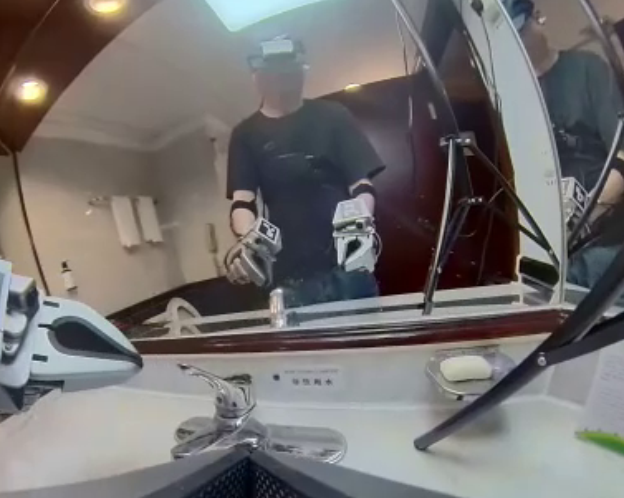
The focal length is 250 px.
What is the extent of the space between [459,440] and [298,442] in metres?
0.206

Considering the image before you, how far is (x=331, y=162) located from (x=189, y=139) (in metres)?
1.515

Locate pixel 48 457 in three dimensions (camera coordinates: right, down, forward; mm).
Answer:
(-472, 352, 185)

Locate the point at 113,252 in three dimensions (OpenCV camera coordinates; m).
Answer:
(-1.267, -0.052, 1.332)

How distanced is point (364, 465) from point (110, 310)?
5.440ft

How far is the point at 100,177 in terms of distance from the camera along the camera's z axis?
4.499 ft

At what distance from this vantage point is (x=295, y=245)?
35.84 inches

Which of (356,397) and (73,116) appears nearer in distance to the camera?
(356,397)

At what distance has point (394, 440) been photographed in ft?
0.834

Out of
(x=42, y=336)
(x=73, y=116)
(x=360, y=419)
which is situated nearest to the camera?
(x=42, y=336)

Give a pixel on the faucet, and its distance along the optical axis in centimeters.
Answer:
[225,422], 23.4 centimeters

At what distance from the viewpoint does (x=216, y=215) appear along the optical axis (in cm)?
186.8

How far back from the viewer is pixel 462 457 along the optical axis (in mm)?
210

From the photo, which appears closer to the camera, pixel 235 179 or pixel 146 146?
pixel 235 179

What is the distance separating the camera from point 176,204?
1.880 metres

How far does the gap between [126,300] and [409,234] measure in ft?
5.915

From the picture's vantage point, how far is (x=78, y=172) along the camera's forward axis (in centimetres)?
121.9

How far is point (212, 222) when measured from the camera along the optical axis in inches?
73.67
